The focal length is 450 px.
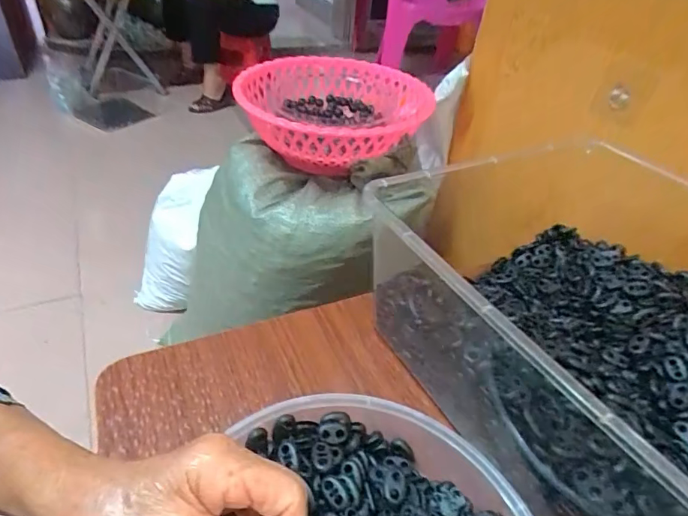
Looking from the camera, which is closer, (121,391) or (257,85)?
(121,391)

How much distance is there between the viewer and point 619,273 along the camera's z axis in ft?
1.462

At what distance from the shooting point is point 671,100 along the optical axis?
477 mm

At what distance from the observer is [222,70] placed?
6.204 feet

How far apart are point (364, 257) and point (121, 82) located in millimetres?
1879

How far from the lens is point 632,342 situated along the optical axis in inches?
15.80

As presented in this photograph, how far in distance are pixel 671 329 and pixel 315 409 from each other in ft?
1.043

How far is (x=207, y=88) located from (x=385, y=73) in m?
1.403

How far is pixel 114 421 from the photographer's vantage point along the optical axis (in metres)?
0.333

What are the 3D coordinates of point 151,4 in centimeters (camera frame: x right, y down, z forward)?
(-97.9, -128.4, 224.1)

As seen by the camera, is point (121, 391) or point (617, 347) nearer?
point (121, 391)

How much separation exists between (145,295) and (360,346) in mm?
808

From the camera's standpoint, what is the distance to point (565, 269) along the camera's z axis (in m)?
0.471

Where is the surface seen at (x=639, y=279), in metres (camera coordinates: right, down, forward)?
(0.277, 0.020, 0.437)

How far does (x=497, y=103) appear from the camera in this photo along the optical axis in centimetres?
63.6

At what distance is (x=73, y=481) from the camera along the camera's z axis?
0.676ft

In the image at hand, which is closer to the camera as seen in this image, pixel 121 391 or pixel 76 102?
pixel 121 391

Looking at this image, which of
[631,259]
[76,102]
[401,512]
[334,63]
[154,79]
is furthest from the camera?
[154,79]

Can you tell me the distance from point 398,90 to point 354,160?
0.237 metres

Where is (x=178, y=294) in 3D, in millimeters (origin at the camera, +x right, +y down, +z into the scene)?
(-387, 85, 1030)

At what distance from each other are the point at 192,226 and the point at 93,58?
1558 millimetres

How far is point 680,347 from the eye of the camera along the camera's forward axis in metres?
0.395

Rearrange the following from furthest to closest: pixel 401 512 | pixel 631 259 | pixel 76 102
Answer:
pixel 76 102, pixel 631 259, pixel 401 512
